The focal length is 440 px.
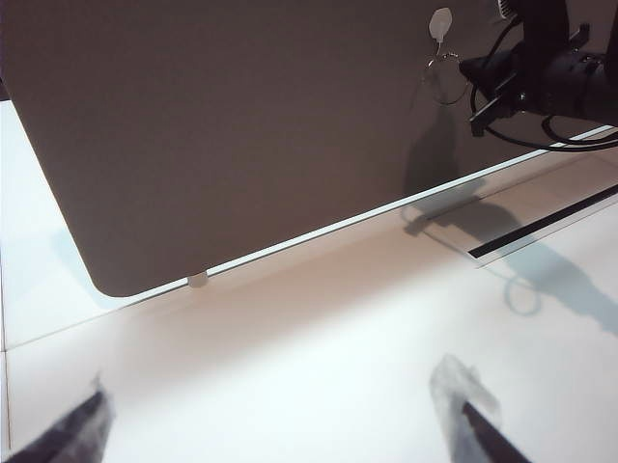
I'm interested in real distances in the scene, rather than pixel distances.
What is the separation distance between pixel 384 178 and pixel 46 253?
444 millimetres

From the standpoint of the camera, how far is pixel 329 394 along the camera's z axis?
411 millimetres

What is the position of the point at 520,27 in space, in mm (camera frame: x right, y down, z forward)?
(248, -250, 536)

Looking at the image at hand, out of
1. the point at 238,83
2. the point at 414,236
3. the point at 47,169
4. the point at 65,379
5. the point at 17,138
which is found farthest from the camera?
the point at 17,138

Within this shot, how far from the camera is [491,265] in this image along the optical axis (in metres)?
0.545

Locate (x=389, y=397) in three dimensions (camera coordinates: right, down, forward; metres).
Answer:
(0.067, 0.154, 0.408)

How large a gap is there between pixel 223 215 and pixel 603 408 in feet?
1.340

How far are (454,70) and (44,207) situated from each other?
590 mm

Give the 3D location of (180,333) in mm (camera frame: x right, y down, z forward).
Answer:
(-145, 107, 465)

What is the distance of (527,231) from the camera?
59.9 centimetres

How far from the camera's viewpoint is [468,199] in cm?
65.7

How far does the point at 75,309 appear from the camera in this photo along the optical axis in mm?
492

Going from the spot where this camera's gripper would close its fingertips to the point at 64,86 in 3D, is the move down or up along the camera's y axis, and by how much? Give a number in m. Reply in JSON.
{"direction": "up", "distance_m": 0.147}

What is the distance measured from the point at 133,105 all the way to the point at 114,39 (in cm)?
5.2

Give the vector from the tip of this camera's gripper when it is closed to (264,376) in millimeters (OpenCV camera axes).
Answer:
(-42, 102, 331)

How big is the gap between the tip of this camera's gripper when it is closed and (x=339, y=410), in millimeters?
329

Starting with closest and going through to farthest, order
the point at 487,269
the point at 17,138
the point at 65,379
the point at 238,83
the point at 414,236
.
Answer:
the point at 238,83, the point at 65,379, the point at 487,269, the point at 414,236, the point at 17,138

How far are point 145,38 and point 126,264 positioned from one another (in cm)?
22.1

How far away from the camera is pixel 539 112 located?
0.419 metres

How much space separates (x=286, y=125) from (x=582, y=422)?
15.33 inches

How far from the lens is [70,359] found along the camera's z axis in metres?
0.441

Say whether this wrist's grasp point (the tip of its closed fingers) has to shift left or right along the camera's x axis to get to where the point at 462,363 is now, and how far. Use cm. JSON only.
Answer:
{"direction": "right", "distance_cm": 15.3}

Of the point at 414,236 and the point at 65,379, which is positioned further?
the point at 414,236

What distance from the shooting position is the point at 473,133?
0.420 m

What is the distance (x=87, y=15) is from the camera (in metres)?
0.311

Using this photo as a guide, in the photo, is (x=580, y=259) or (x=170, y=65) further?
(x=580, y=259)

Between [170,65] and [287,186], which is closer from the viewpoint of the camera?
[170,65]
